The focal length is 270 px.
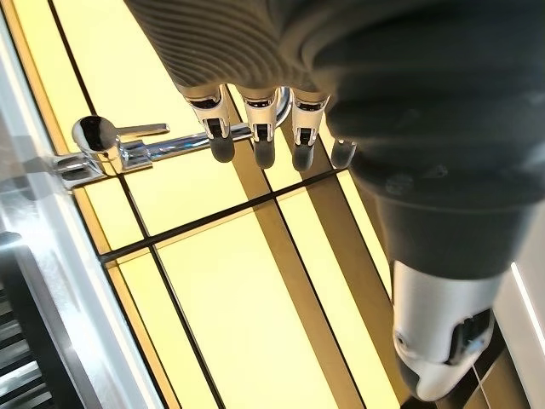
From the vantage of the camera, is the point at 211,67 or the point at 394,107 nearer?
the point at 394,107

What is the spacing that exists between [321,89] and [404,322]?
0.065 metres

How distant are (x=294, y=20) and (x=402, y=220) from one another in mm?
51

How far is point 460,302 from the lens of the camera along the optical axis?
0.202ft

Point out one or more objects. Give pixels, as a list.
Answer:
- chrome tap [98, 141]

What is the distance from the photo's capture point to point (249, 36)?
68 mm

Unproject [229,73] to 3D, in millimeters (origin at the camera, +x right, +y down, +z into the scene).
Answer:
(-16, -46, 83)

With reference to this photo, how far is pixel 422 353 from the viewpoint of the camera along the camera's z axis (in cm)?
7.5

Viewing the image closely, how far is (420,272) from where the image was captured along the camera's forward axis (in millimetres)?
63

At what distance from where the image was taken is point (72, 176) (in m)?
0.299

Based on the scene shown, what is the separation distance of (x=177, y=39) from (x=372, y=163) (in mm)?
63

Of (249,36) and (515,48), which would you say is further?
(249,36)

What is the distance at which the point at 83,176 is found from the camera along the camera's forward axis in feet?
1.000

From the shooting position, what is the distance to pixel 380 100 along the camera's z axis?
53mm

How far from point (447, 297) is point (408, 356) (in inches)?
1.10

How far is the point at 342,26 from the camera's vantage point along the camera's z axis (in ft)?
0.176

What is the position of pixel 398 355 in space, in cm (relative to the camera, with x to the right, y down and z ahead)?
(3.8, 4.4, 8.7)
